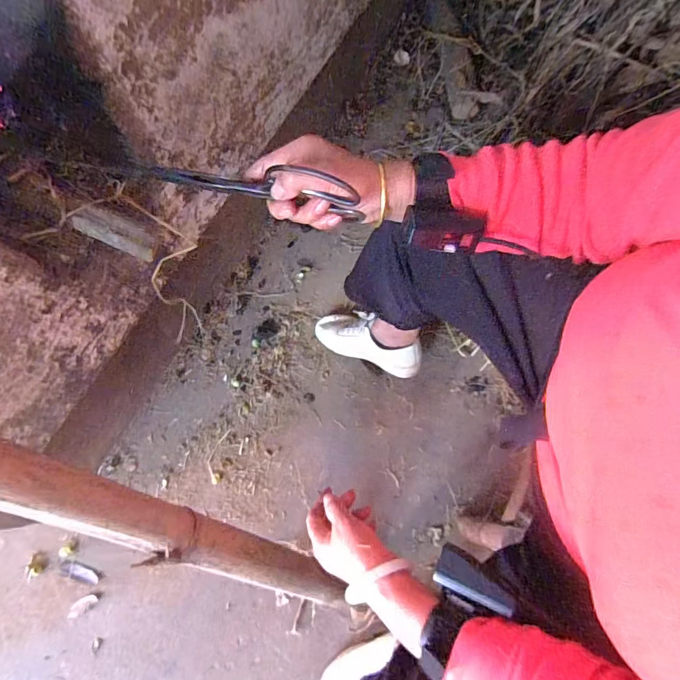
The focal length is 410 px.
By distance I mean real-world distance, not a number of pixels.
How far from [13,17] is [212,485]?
2.338 ft

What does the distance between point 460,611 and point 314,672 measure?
1.700ft

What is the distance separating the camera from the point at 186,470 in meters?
0.801

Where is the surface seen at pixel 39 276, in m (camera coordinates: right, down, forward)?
(-0.347, -0.073, 0.471)

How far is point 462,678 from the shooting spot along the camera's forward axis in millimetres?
319

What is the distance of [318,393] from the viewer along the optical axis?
84.7 centimetres

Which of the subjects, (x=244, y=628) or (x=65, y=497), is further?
(x=244, y=628)

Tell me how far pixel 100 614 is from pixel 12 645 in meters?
0.161

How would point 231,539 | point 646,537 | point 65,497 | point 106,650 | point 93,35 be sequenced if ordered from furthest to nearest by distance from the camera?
point 106,650
point 231,539
point 93,35
point 65,497
point 646,537

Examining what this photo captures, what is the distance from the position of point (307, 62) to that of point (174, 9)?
33.0 cm

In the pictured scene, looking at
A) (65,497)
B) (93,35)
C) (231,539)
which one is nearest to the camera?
(65,497)

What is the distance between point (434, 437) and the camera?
833 mm

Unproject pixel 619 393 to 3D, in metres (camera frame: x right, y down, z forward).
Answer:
(0.189, 0.036, 0.277)

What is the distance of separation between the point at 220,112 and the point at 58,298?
348mm

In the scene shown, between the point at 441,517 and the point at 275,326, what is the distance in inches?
19.88

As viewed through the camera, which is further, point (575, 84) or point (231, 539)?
point (575, 84)

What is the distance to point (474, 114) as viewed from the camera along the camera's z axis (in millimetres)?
914

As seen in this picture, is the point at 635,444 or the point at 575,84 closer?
the point at 635,444

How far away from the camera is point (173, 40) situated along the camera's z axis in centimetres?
48.0

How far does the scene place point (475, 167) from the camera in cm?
37.3

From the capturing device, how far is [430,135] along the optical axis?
962 mm

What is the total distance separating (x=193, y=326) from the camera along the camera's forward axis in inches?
33.92

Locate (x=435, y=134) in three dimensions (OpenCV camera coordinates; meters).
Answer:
(0.224, -0.479, 0.954)
